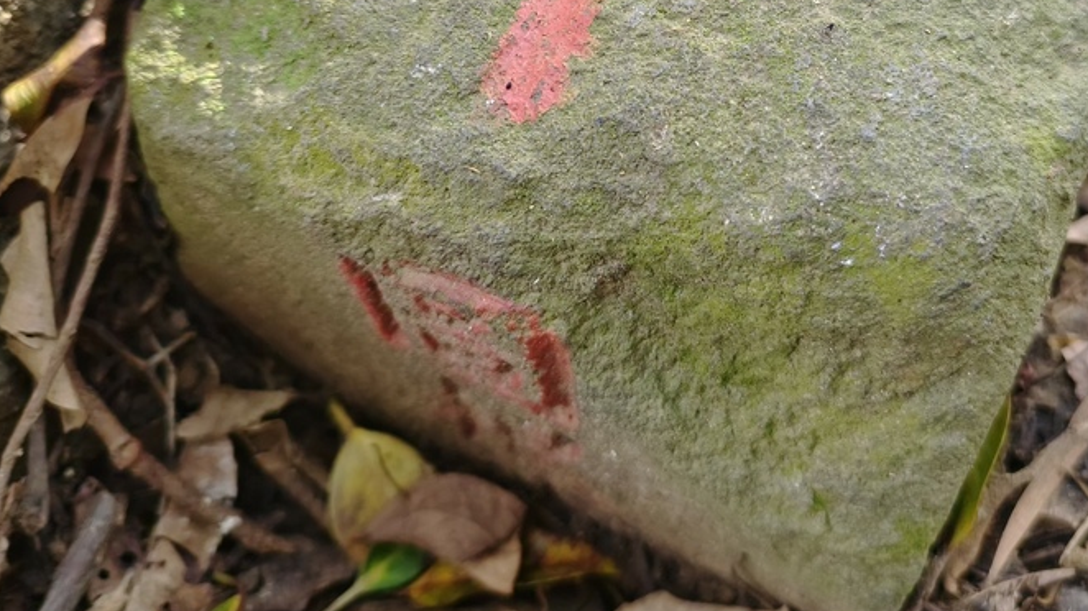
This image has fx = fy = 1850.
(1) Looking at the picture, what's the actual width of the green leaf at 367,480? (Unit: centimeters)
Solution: 1.9
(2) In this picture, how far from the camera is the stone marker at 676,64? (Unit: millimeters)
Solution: 381
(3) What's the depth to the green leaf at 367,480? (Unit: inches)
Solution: 17.2
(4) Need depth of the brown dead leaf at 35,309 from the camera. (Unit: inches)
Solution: 16.7
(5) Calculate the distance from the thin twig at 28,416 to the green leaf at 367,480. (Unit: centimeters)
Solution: 7.8
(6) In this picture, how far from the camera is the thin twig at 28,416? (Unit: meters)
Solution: 0.421
